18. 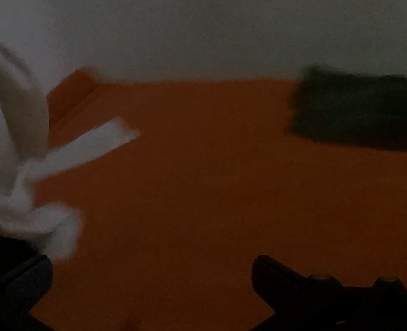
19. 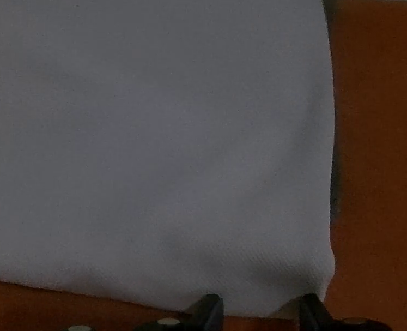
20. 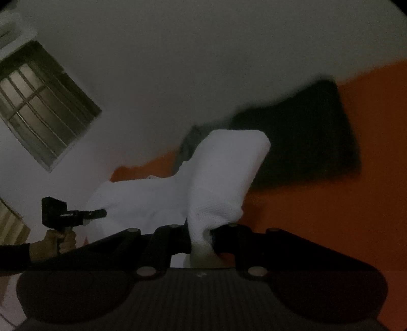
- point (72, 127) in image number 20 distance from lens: 115 cm
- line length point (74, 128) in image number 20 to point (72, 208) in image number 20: 60 cm
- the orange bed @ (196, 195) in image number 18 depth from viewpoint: 50 cm
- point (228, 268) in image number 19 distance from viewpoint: 16 cm
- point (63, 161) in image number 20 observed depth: 107 cm
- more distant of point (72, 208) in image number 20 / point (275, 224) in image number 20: Point (72, 208) in image number 20
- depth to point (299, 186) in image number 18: 50 cm
